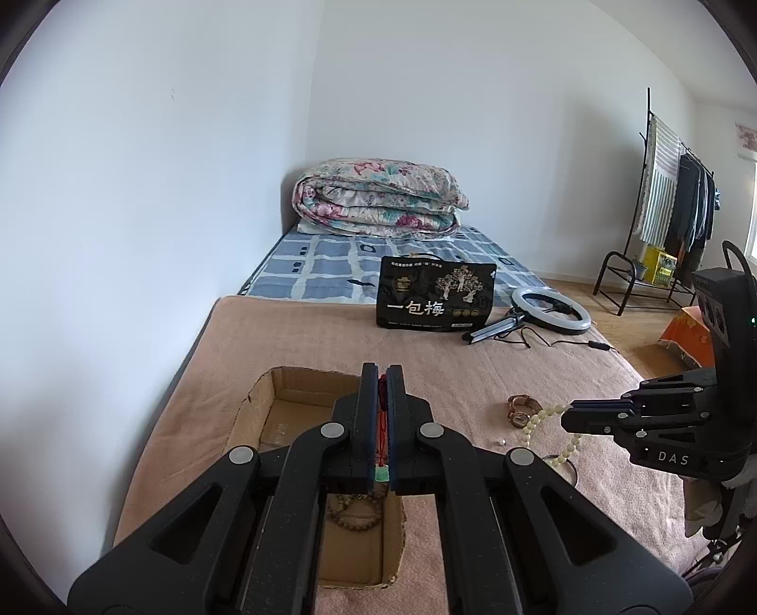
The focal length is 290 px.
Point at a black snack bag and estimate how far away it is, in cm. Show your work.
Position in the image: (424, 293)
Opposite edges: (433, 331), (437, 259)
Span in the image = √((437 − 433)² + (331 − 259)²) = 72 px
Physical span ≈ 14.6 cm
Depth = focal length × physical span ÷ span in the image = 290 × 14.6 ÷ 72 = 58.8 cm
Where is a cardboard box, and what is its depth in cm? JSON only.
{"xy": [290, 400], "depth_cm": 37.9}
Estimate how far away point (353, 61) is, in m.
1.200
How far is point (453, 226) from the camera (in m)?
1.239
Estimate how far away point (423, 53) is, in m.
1.200
